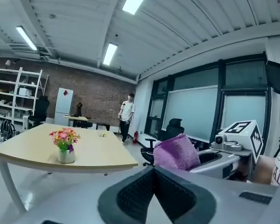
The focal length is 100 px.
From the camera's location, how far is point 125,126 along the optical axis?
3.264 meters

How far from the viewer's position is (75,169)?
19.29 inches

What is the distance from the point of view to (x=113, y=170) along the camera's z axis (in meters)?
0.594

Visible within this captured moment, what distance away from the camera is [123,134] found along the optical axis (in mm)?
3305

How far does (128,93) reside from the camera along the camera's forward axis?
4889 millimetres
